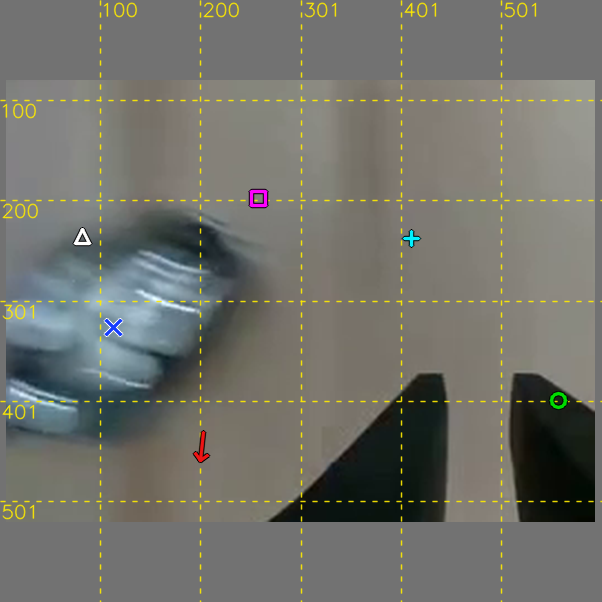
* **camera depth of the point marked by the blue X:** 122 millimeters
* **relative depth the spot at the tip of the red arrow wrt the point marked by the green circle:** 48 millimeters
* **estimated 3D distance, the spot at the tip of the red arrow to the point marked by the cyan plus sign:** 58 millimeters
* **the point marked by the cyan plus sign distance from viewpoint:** 142 millimeters
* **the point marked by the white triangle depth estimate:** 139 millimeters
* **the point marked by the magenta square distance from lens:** 141 millimeters
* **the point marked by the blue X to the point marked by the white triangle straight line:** 25 millimeters
